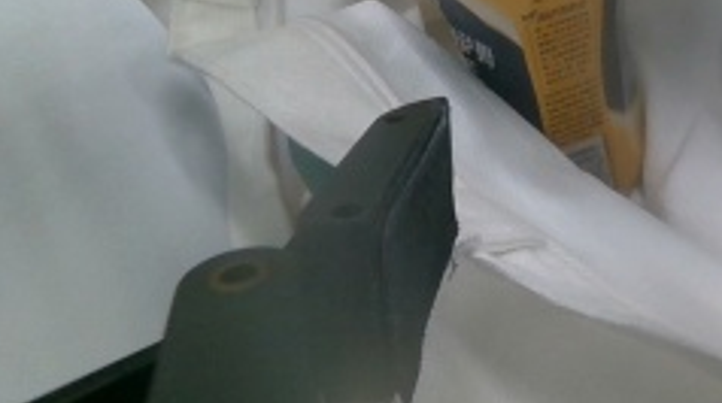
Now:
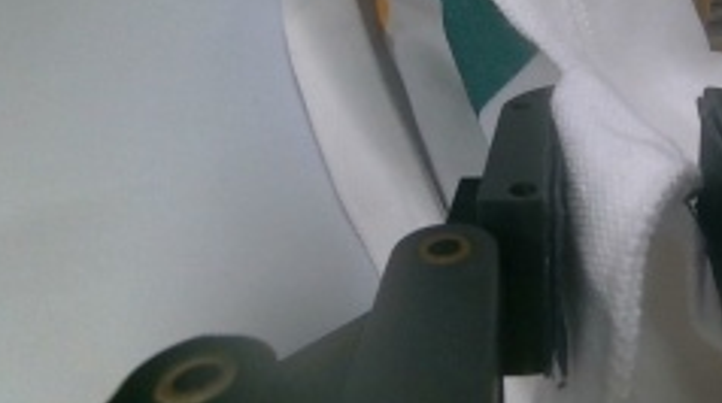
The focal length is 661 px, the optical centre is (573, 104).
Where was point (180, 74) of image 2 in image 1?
[147, 295]
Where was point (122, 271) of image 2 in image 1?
out of view
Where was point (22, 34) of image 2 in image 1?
[15, 275]
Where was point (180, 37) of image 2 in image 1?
[146, 260]
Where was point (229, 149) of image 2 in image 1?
hidden
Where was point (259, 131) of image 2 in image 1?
hidden
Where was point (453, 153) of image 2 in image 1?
hidden
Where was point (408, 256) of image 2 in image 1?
on the gripper
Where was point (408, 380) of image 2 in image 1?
on the gripper
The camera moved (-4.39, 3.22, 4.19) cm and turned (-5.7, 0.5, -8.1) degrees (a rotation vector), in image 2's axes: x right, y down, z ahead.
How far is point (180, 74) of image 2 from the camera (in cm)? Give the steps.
In image 1: (147, 295)
Lens distortion: small
Corrected for the turn = (147, 295) rotated by (5.7, -0.5, 8.1) degrees = (129, 166)
Disparity in y = 166 - 74 = 92 px
Pixels from centre = 166 - 104 = 62 px
Depth = (focal length × move down - pixels from centre × move ahead) / disparity = (661 × 3.22 - 62 × 4.19) / 92 = (2128.42 - 259.78) / 92 = 1868.64 / 92 = 20.3 cm
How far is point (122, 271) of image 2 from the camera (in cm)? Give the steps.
In image 1: out of view, so can't triangulate
Depth ≈ 16.2 cm
